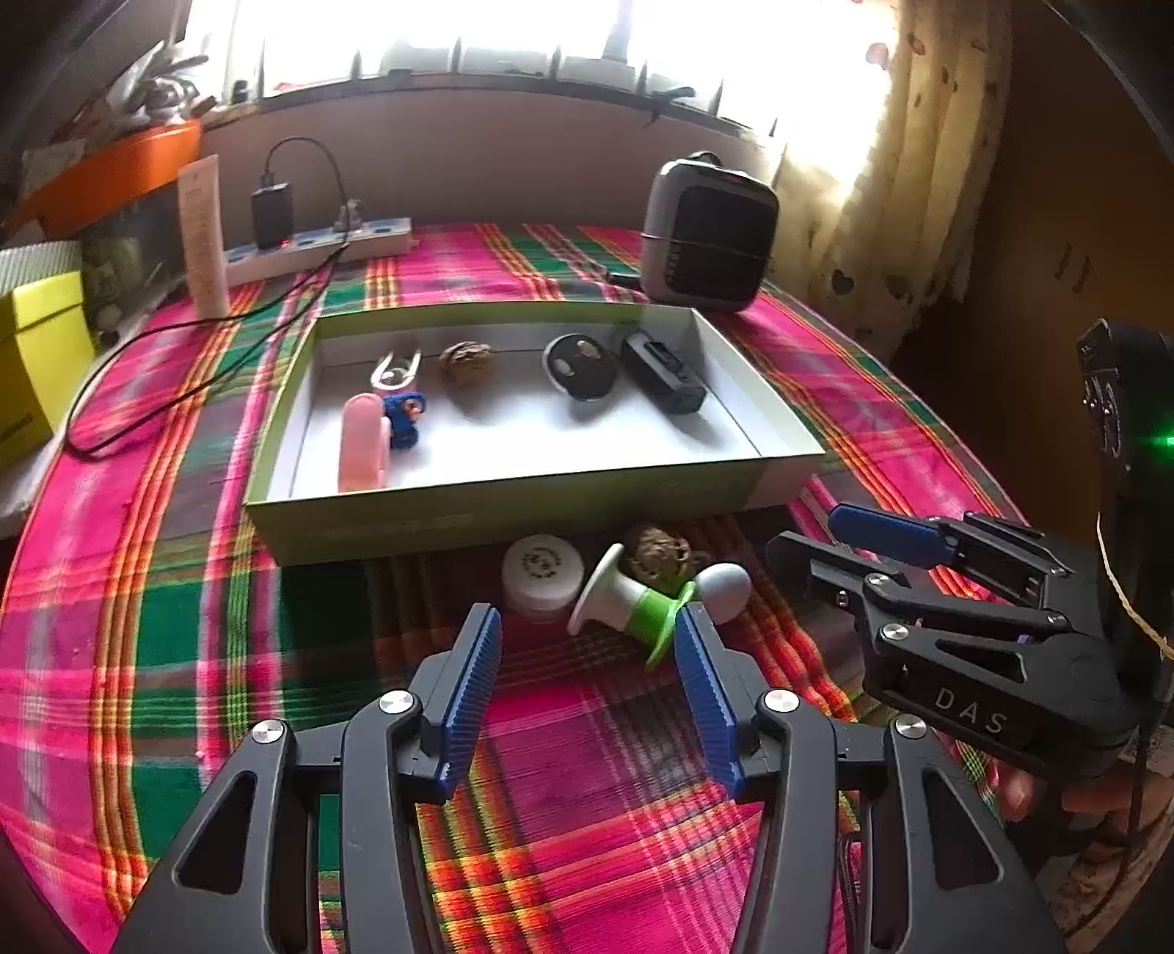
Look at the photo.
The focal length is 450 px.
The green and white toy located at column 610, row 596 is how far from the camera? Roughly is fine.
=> 13 centimeters
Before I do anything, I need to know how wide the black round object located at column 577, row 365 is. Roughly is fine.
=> 4 centimeters
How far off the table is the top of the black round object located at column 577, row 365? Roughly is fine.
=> 3 centimeters
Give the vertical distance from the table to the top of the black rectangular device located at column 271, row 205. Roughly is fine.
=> 9 centimeters
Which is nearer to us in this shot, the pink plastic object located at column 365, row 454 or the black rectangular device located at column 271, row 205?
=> the pink plastic object
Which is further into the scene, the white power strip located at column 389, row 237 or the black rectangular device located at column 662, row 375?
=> the white power strip
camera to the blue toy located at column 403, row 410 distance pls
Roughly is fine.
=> 19 centimeters
